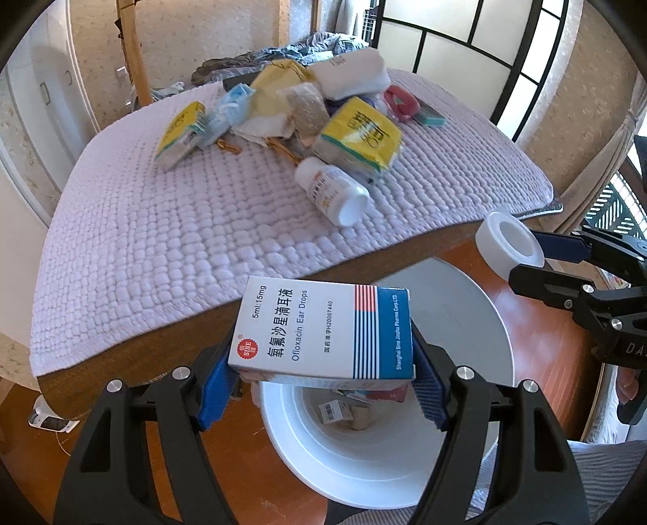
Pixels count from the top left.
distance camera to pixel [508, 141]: 12 in
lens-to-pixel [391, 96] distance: 10 in
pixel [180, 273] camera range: 6 in
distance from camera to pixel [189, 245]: 6 in
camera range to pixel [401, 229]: 7 in
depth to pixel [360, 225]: 7 in
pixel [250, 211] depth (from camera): 7 in
